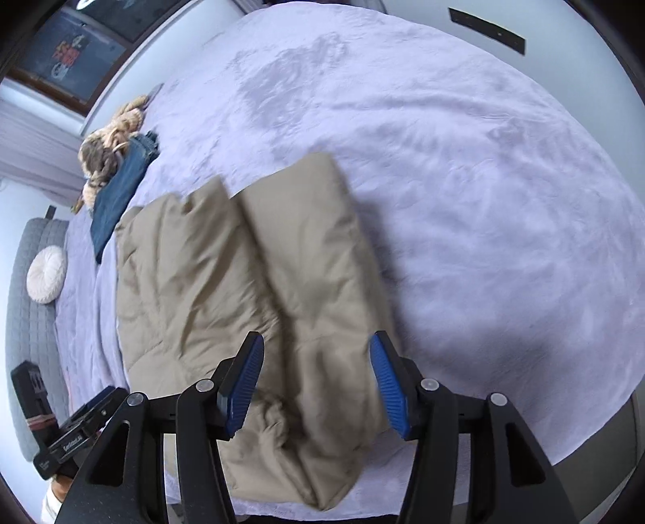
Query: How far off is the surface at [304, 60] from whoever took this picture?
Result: ~34.2 cm
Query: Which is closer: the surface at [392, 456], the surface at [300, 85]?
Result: the surface at [392, 456]
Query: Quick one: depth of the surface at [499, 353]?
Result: ~14.6 cm
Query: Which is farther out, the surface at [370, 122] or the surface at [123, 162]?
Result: the surface at [123, 162]
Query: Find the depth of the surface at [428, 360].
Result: ~17.3 cm
